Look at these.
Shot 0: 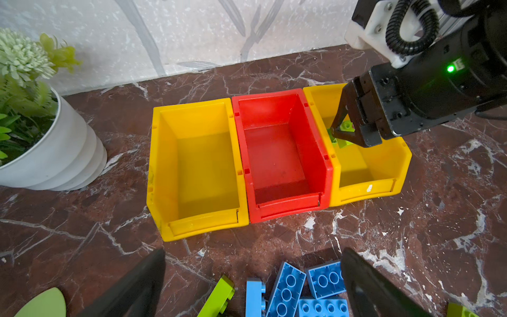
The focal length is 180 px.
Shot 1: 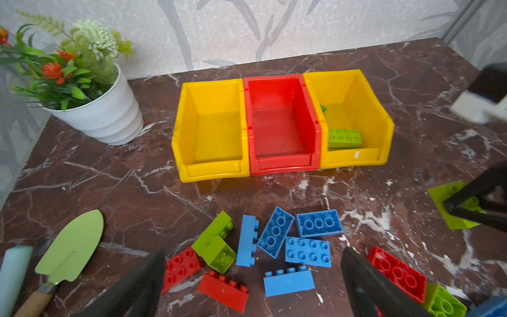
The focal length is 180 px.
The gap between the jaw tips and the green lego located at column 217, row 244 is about 6.4 in.
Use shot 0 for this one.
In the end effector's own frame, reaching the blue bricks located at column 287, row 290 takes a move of 1.8 in right, 6.4 in down and 2.9 in forward.
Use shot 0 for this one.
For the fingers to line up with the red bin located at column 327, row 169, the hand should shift 4.1 in right.
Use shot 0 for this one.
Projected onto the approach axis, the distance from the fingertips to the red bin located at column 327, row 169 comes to 5.7 in.
